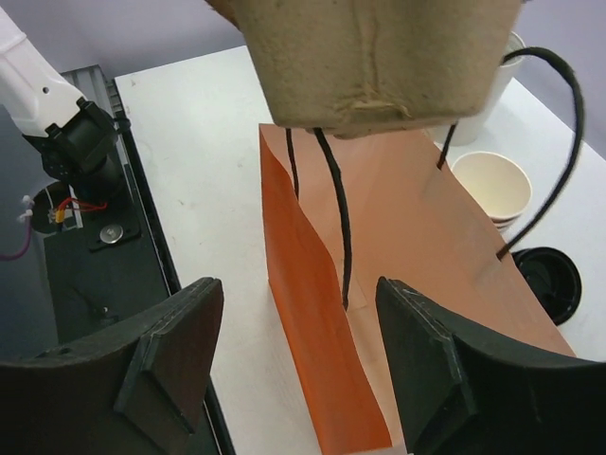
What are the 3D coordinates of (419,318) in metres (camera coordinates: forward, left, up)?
(0.106, -0.034, -0.026)

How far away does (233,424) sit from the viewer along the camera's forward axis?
39.7 cm

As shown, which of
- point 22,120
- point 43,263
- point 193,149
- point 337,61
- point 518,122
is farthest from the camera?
point 518,122

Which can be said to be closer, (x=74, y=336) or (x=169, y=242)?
(x=74, y=336)

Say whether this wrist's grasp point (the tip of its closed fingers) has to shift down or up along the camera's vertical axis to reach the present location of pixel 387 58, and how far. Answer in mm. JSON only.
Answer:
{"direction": "up", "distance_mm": 62}

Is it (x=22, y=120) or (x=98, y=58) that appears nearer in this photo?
(x=22, y=120)

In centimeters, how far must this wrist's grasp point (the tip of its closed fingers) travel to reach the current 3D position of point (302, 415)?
31.6

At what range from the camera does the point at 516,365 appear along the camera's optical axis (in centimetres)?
6.3

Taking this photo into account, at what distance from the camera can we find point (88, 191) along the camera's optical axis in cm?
49.5

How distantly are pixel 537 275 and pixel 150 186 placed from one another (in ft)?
1.733

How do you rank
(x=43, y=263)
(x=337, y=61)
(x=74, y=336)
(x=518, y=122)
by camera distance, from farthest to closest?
1. (x=518, y=122)
2. (x=43, y=263)
3. (x=74, y=336)
4. (x=337, y=61)

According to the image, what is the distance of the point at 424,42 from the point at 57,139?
17.15 inches

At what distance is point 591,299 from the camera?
485 millimetres

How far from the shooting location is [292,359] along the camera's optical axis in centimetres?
43.4

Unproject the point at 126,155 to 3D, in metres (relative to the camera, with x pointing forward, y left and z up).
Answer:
(0.580, 0.273, 0.110)

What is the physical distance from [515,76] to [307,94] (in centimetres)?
81.6

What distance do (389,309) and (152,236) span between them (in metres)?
0.444

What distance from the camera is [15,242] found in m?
0.499

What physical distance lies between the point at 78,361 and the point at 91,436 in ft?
0.043

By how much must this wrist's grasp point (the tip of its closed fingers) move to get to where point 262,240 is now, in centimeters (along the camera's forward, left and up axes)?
(36.3, 5.0, 0.0)

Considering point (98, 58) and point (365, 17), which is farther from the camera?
point (98, 58)

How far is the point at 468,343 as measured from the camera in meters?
0.082

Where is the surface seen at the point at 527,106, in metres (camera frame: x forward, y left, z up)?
(0.673, -0.414, 0.218)

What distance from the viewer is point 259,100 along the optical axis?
65.5 centimetres

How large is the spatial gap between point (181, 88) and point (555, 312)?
657 mm

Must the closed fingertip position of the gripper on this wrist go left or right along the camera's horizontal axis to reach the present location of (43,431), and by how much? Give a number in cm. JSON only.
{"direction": "left", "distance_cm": 3.5}

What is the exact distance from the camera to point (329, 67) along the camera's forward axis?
10.0 cm
